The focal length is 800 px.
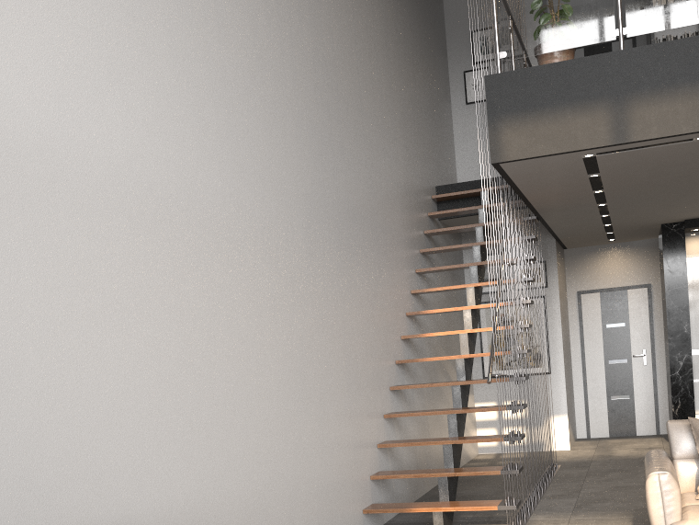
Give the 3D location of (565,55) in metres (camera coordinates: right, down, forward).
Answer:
(1.55, -1.45, 6.05)

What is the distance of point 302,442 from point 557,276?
19.3 feet

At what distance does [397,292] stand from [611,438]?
494cm

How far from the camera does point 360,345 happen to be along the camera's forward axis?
6.34 m

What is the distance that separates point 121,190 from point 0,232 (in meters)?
0.78

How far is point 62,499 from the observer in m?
2.95

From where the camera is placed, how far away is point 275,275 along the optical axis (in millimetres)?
5014

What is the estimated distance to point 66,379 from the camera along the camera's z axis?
3103mm

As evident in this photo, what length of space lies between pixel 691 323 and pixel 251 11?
680cm

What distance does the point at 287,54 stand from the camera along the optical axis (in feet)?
18.6

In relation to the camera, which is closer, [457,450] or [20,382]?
[20,382]

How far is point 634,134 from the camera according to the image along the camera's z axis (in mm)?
5507

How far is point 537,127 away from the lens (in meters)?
5.73

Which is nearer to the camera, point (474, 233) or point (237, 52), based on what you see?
point (237, 52)

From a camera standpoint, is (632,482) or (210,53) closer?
(210,53)

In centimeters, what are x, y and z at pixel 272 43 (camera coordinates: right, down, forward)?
(-48, -135, 546)

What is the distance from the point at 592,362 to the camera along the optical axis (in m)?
10.9

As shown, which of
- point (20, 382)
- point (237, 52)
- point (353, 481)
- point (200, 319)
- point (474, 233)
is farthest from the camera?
point (474, 233)

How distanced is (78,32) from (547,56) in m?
3.60

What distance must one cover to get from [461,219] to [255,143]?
4.81 meters

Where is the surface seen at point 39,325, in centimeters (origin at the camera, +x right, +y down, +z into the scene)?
(-114, 24, 302)

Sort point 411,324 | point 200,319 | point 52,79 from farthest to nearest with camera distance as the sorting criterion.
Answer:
point 411,324, point 200,319, point 52,79

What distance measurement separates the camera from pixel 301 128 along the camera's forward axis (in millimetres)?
5752
